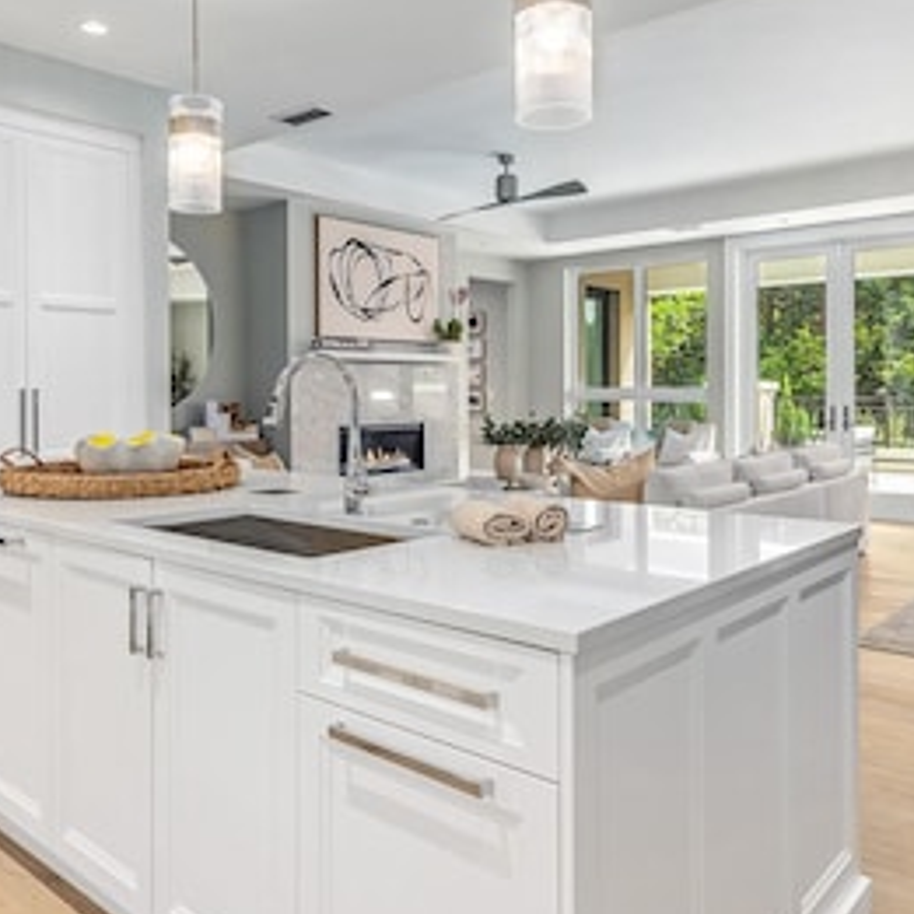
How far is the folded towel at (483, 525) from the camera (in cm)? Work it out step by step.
Opposite edges: (447, 519), (529, 523)
True size ≈ 15.2 cm
Size in the image = √((529 − 447)² + (523 − 519)²) = 82 px
Focal length ≈ 940 px
Distance = focal length × true size / size in the image = 940 × 15.2 / 82 = 174.2 cm
